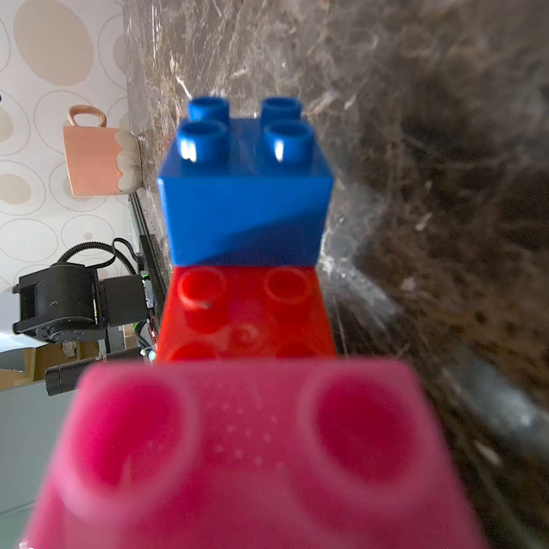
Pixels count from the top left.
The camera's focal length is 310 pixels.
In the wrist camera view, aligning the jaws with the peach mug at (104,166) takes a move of 19.5 cm left and 2.2 cm up.
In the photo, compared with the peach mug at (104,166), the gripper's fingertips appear lower.
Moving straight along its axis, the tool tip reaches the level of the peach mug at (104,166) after 37.3 cm.
